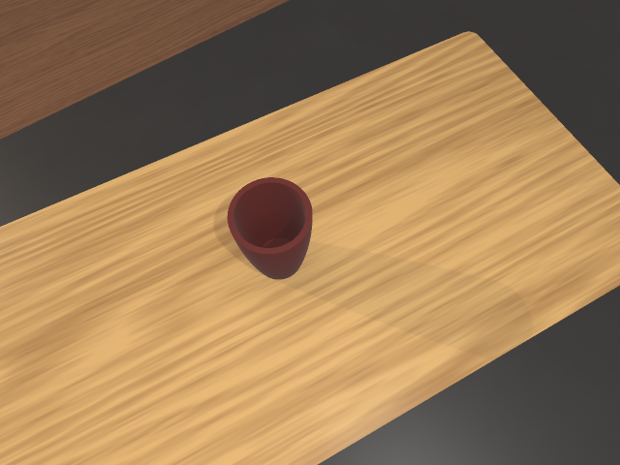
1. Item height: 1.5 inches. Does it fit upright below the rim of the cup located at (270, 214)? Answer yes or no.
yes
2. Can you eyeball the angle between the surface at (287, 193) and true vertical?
2 degrees
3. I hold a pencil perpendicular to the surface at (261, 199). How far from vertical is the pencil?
87 degrees
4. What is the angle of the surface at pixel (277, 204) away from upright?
5 degrees
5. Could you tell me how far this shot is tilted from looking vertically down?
24 degrees
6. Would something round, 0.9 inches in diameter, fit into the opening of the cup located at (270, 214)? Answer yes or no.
yes
